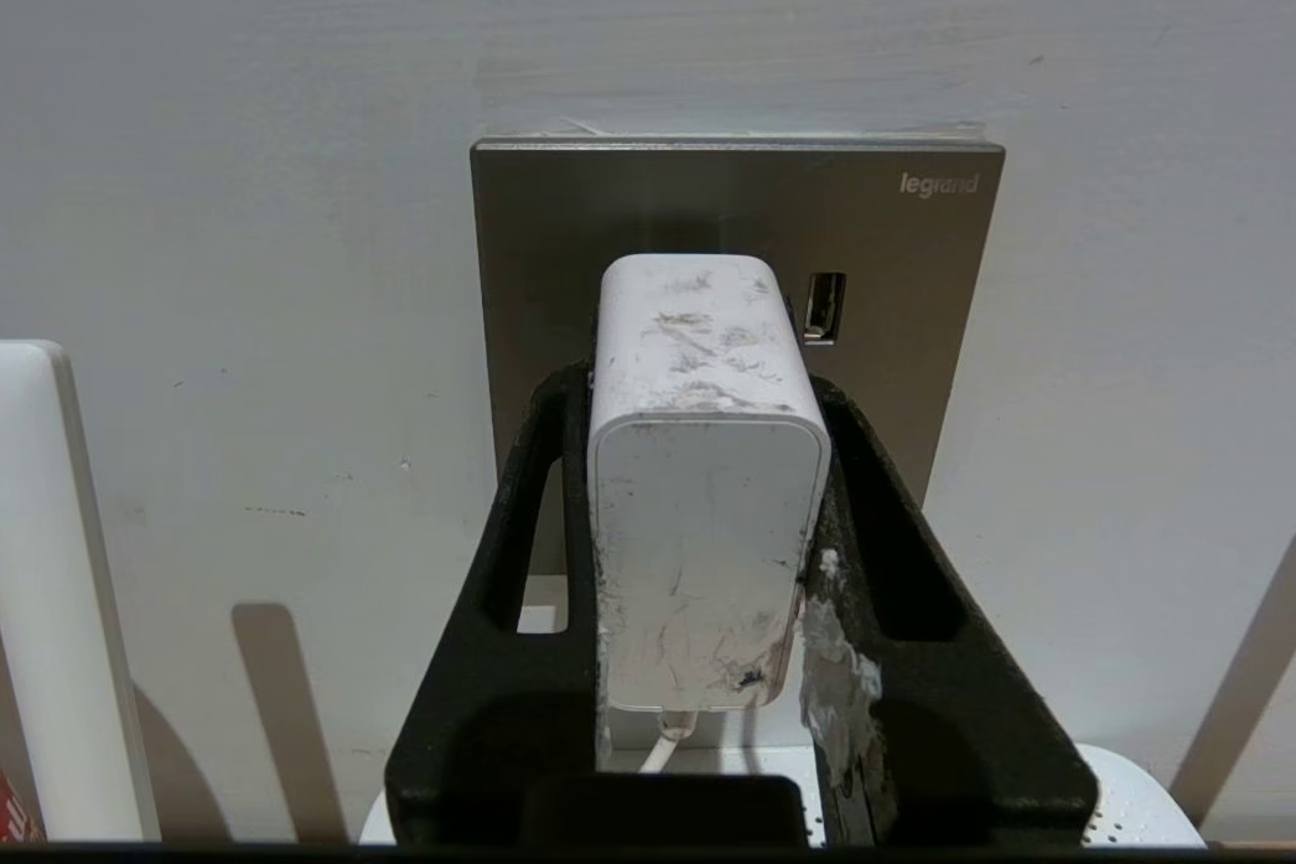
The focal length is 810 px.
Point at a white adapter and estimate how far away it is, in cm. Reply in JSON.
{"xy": [706, 467], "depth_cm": 9.8}
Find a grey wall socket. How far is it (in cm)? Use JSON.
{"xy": [731, 207], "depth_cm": 13.6}
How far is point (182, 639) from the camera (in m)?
0.19
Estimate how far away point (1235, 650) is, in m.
0.19
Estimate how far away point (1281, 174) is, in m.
0.14
